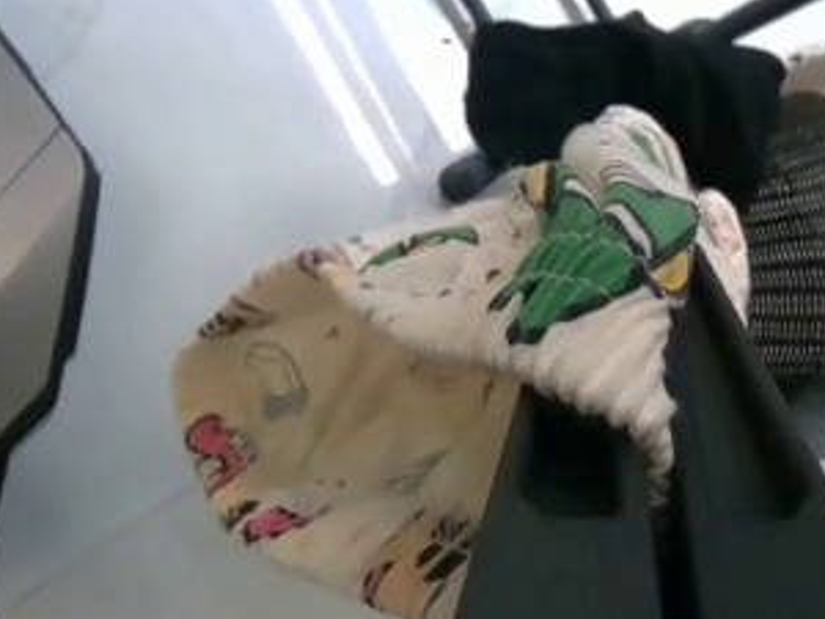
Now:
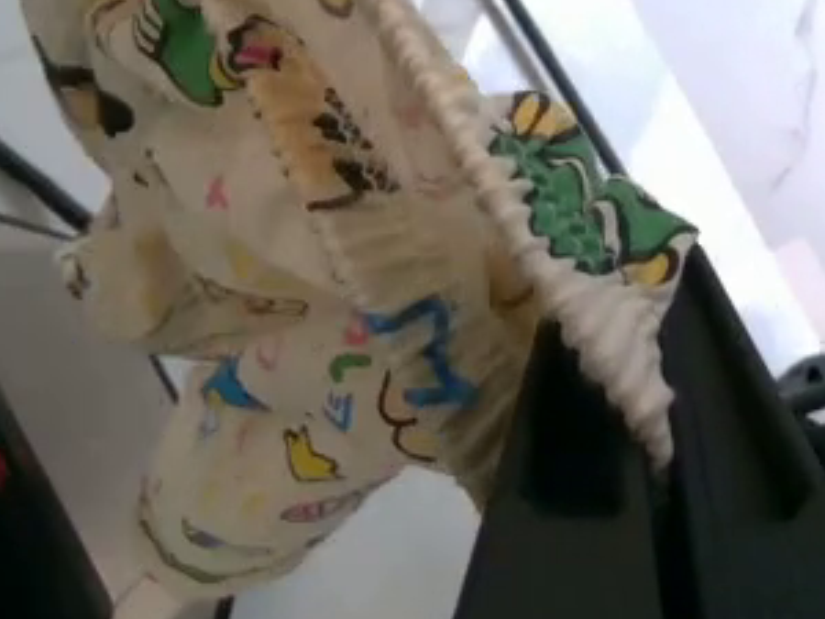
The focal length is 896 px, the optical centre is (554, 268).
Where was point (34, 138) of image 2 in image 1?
out of view
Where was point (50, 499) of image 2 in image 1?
out of view
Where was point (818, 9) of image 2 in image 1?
out of view
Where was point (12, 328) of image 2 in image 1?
out of view
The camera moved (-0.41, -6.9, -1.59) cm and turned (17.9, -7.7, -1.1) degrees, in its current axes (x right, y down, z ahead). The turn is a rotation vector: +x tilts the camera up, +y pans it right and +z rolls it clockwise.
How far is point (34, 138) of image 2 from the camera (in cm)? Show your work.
Same point in image 1: out of view, so can't triangulate
Depth ≈ 89.6 cm
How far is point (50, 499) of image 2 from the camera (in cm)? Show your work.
Same point in image 1: out of view, so can't triangulate
Depth ≈ 58.6 cm
